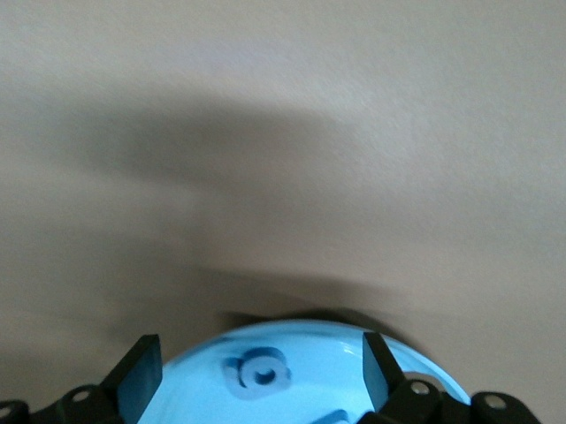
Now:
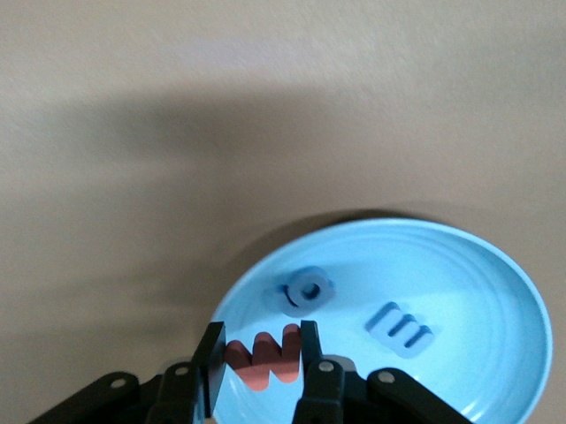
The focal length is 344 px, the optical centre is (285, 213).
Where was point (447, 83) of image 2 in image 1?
[467, 215]
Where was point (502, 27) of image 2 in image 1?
[530, 183]
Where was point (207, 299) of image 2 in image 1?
hidden
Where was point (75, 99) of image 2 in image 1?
[90, 95]
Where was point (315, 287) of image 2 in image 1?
[271, 372]
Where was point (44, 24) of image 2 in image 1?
[89, 12]
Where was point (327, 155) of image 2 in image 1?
[329, 243]
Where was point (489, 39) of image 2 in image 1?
[516, 189]
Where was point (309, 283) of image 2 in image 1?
[265, 367]
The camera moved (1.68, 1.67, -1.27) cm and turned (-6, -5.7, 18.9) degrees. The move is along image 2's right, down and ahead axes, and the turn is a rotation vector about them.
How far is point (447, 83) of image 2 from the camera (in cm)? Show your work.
Match in image 1: (467, 215)
Lens distortion: small
With the camera's turn undone = (467, 215) rotated by (6, 5.7, -18.9) degrees = (500, 109)
Disparity in x = 500 - 447 = 53 px
Pixels from centre = 500 - 285 = 215 px
Depth = (focal length × move right - pixels from centre × move ahead) / disparity = (344 × 1.68 - 215 × (-1.27)) / 53 = (577.92 - (-273.05)) / 53 = 850.97 / 53 = 16.1 cm
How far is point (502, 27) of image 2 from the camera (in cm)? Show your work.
Match in image 1: (530, 183)
Lens distortion: small
With the camera's turn undone = (530, 183) rotated by (6, 5.7, -18.9) degrees = (561, 50)
Disparity in x = 561 - 502 = 59 px
Pixels from centre = 561 - 285 = 276 px
Depth = (focal length × move right - pixels from centre × move ahead) / disparity = (344 × 1.68 - 276 × (-1.27)) / 59 = (577.92 - (-350.52)) / 59 = 928.44 / 59 = 15.7 cm
